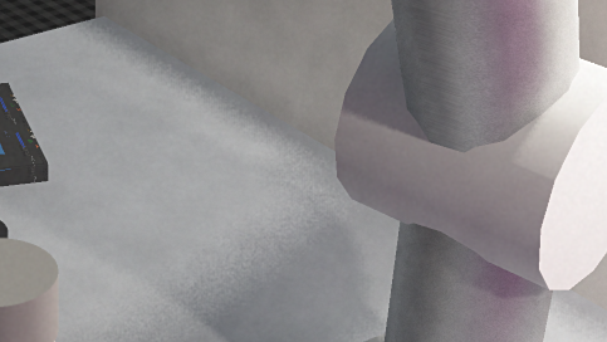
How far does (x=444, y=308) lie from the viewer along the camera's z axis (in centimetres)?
71.4

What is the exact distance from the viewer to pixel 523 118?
64.9 cm

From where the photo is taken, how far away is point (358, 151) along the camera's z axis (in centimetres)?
69.6

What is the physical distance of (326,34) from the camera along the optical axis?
104.7 cm

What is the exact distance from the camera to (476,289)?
2.310 feet

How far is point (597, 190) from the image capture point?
2.238ft

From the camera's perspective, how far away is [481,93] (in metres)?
0.637
